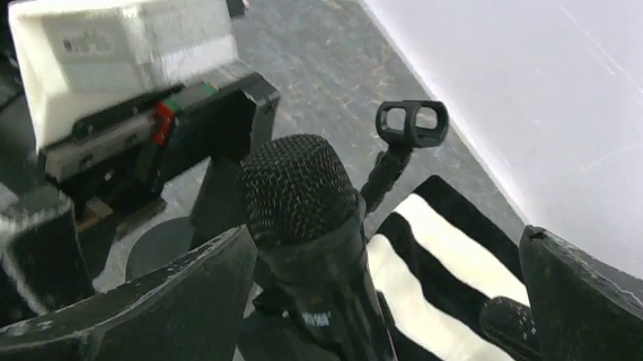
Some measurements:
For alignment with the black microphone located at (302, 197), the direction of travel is left.
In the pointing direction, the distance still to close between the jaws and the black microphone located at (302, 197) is 2.7 cm.
